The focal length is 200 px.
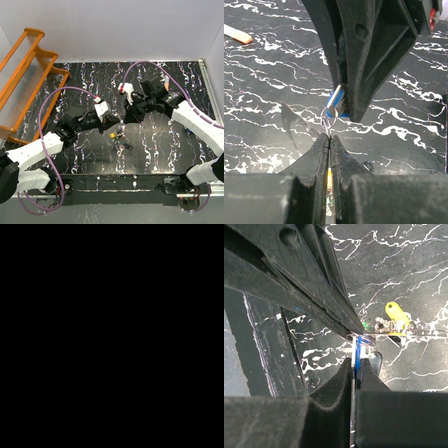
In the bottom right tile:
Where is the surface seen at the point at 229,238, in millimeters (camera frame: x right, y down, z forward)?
(-45, -41, 94)

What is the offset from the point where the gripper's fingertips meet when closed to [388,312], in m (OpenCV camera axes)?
(0.066, -0.055, 0.154)

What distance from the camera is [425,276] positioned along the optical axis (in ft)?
0.975

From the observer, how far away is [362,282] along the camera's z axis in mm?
336

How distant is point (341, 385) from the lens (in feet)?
0.295

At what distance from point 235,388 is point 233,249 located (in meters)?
0.412

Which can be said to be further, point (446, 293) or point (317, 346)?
point (317, 346)

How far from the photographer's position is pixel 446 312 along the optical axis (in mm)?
287

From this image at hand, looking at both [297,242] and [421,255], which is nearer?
[297,242]

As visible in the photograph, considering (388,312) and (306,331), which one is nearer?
(388,312)

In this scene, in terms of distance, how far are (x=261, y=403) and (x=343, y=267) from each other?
340mm

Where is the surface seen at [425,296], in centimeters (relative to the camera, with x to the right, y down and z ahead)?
(14.0, -6.1, 29.8)

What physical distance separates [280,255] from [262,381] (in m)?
0.361

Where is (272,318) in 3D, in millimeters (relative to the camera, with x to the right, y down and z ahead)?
(-119, -34, 408)

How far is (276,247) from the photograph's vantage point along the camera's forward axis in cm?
9.6

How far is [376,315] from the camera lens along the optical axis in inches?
12.94

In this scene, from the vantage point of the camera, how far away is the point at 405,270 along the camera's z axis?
1.013 ft

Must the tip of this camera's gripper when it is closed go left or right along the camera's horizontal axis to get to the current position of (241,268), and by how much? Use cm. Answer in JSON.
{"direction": "left", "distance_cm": 5.8}

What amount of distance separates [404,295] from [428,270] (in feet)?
0.170

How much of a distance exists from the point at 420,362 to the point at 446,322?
0.074 meters

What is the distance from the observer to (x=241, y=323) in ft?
1.419

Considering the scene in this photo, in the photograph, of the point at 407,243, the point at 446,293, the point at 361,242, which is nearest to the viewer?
the point at 446,293

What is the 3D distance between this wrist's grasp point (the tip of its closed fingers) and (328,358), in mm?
218

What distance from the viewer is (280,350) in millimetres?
403

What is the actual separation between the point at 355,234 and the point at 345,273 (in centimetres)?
6.8

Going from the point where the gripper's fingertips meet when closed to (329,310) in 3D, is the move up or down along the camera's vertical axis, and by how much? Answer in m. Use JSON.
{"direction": "up", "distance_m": 0.035}

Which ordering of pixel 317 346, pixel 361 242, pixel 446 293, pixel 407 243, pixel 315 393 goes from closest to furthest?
1. pixel 315 393
2. pixel 446 293
3. pixel 407 243
4. pixel 361 242
5. pixel 317 346
